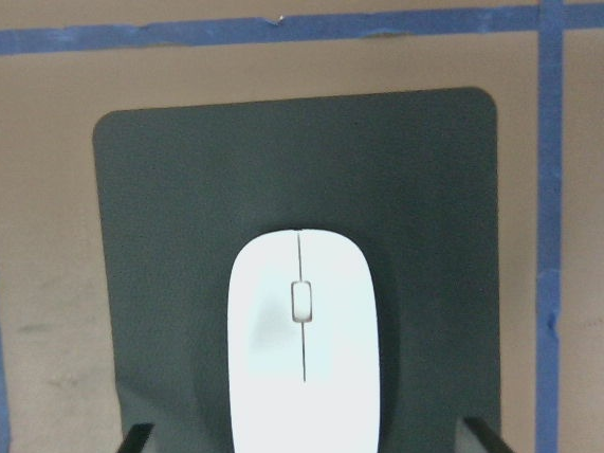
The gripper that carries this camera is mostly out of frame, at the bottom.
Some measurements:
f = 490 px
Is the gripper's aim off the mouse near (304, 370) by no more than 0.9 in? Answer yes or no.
Yes
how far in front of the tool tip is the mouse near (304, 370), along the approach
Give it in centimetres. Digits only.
2.9
